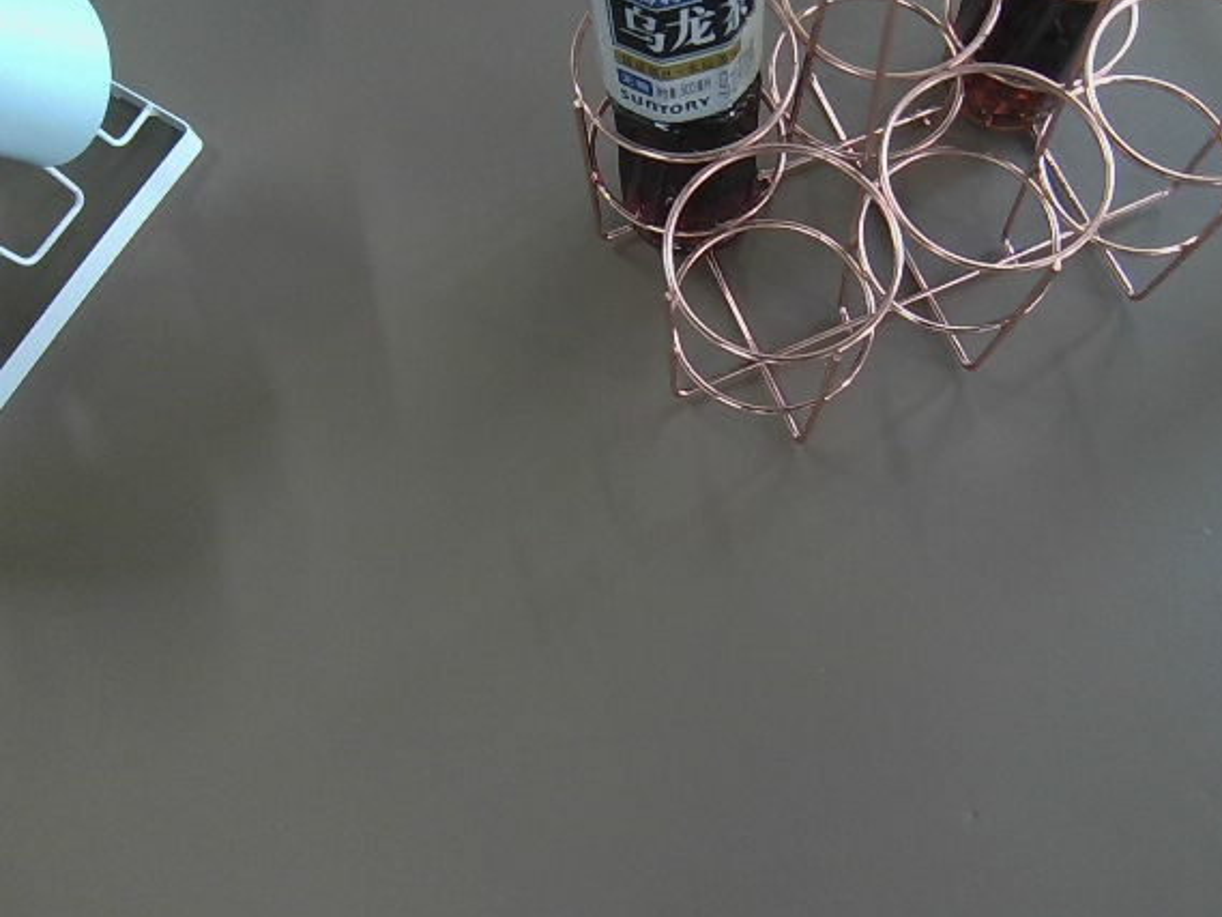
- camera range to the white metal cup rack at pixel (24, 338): 48.0 centimetres
